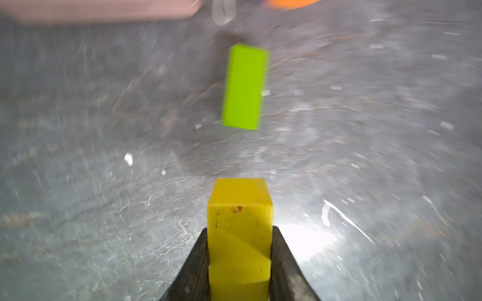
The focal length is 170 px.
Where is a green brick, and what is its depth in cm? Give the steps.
Position in the image: (248, 64)
Edge pixels: (226, 84), (263, 89)
Size in the image = √((263 − 226)² + (89 − 84)²) = 37 px
Physical size ≈ 2.9 cm
Distance = focal length × physical size ÷ size in the image = 170 × 2.9 ÷ 37 = 13.3 cm
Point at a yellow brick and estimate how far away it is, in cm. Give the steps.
Position in the image: (240, 206)
Edge pixels: (207, 239), (271, 239)
Size in the image = 271 − 207 = 64 px
Physical size ≈ 2.7 cm
Distance = focal length × physical size ÷ size in the image = 170 × 2.7 ÷ 64 = 7.2 cm
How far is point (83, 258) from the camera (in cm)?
15.9
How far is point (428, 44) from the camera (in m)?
0.174
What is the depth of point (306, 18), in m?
0.163
